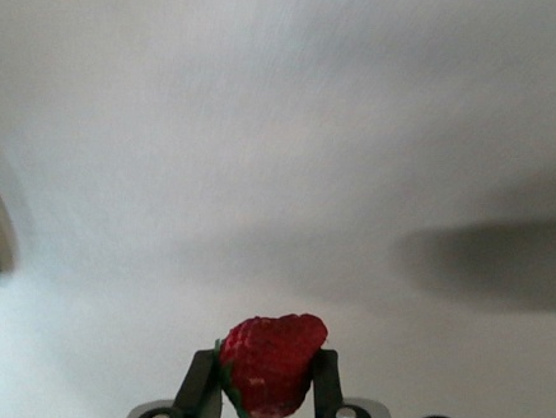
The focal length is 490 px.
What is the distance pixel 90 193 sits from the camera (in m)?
0.304

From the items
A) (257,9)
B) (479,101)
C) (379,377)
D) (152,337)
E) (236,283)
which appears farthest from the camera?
(152,337)

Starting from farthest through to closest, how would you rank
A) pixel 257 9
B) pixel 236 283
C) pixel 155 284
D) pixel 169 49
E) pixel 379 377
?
pixel 155 284
pixel 236 283
pixel 379 377
pixel 169 49
pixel 257 9

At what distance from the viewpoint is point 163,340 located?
0.347 metres

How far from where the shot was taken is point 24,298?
47.2 centimetres

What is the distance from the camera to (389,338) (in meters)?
0.216

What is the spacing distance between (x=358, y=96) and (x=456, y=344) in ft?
0.351

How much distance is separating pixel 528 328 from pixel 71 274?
0.324 metres

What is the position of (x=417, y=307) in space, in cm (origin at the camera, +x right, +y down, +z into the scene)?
(5.7, 4.0, 19.9)

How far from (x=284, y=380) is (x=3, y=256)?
393 millimetres

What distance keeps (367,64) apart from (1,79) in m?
0.244

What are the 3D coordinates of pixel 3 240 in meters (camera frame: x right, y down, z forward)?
(-0.236, 0.027, 0.432)

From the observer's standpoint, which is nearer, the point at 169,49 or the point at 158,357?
the point at 169,49

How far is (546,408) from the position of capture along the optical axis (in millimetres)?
185

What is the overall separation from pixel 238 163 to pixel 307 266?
2.20 inches

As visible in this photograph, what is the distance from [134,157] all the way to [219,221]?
0.059 metres

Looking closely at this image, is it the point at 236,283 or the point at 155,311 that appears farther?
the point at 155,311

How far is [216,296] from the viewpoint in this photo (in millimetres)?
280

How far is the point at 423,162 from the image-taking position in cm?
16.5

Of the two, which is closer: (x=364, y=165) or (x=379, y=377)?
(x=364, y=165)

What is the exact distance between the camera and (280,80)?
183 millimetres

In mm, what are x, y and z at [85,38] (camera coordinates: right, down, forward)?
(-91, -81, 236)

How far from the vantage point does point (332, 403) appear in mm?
124
